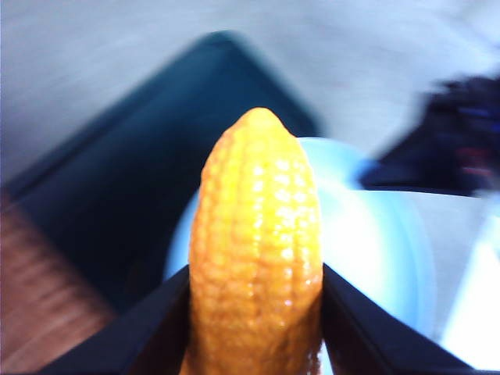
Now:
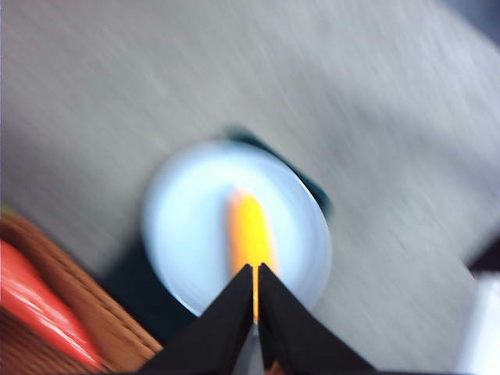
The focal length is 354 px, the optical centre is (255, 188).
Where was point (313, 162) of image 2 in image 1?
[310, 86]
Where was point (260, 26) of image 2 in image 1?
out of view
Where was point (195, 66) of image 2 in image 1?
out of view
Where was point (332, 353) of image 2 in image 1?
on the gripper
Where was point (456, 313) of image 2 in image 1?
[456, 276]
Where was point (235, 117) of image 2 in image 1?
[219, 17]
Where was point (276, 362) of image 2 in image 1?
on the gripper
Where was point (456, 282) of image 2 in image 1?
[459, 242]
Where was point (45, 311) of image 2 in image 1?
out of view
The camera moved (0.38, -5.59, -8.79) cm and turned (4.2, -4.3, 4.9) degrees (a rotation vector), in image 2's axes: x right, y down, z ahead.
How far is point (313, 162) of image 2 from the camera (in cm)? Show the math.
Same point in image 1: (310, 86)
Lens distortion: small
With the camera's turn undone = (310, 86) rotated by (-4.2, 4.3, -4.9) degrees = (328, 107)
Parallax in y = 107 − 162 = -55 px
Pixels from centre = 107 − 188 = -81 px
Depth = (focal length × move down − pixels from centre × move ahead) / parallax = (354 × (-5.59) − (-81) × (-8.79)) / (-55) = (-1978.86 − 711.99) / (-55) = -2690.85 / (-55) = 48.9 cm
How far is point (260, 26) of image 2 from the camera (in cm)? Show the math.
Same point in image 1: out of view, so can't triangulate
Depth ≈ 57.1 cm
